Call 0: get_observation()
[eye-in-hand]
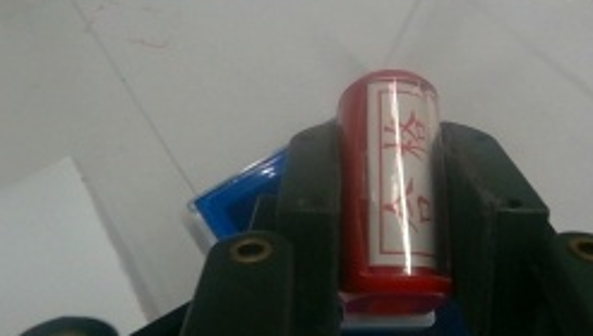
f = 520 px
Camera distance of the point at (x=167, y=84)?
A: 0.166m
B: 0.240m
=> B: 0.240m
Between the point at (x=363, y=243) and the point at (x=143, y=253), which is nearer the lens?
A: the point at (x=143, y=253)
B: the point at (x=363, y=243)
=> B: the point at (x=363, y=243)
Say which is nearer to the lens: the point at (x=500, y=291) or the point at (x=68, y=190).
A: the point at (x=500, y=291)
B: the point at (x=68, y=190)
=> A: the point at (x=500, y=291)
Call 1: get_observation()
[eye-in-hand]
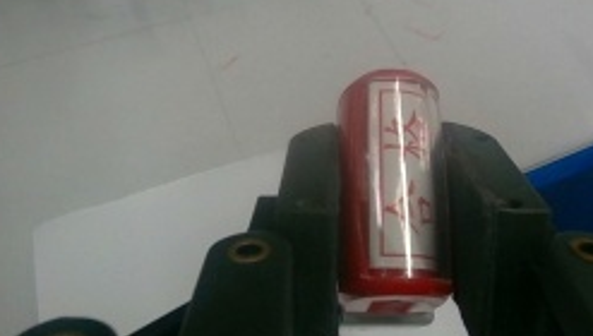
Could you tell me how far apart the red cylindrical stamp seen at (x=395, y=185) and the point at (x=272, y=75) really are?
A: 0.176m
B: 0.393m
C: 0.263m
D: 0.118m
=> A: 0.176m
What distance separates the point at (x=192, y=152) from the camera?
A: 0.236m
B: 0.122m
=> A: 0.236m
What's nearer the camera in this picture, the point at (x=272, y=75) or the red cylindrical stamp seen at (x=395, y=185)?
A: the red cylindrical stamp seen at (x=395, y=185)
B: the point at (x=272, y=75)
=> A: the red cylindrical stamp seen at (x=395, y=185)
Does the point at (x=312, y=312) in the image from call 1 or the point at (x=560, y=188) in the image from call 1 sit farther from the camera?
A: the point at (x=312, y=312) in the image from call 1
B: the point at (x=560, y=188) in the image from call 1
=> B: the point at (x=560, y=188) in the image from call 1
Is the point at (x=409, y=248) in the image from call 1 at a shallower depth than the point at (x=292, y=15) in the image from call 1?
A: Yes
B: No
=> A: Yes
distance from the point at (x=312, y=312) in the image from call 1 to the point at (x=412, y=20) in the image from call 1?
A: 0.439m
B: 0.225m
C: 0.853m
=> B: 0.225m
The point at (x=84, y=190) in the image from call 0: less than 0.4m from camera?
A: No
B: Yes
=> B: Yes
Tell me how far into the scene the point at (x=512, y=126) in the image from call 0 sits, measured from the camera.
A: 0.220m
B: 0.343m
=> A: 0.220m
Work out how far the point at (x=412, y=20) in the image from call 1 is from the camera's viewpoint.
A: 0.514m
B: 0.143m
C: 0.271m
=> C: 0.271m
